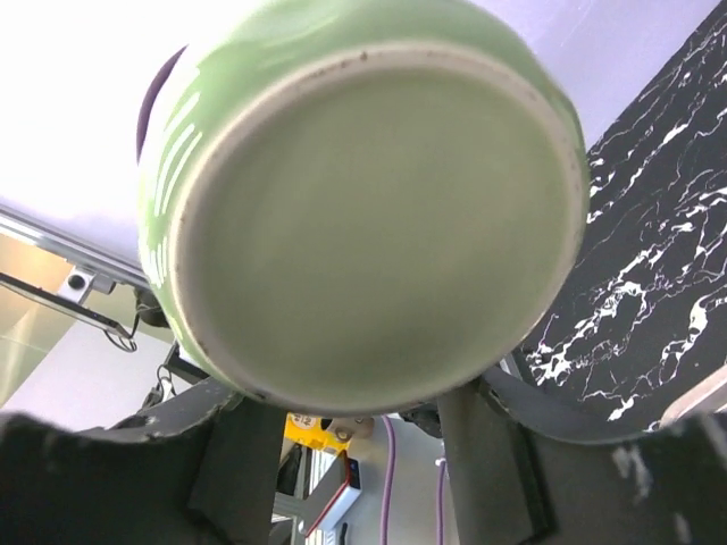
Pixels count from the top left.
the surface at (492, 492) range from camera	7.5 cm
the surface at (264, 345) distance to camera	8.8 cm
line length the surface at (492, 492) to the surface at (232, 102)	7.5 cm
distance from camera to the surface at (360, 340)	9.7 cm
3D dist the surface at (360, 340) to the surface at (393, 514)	65.3 cm
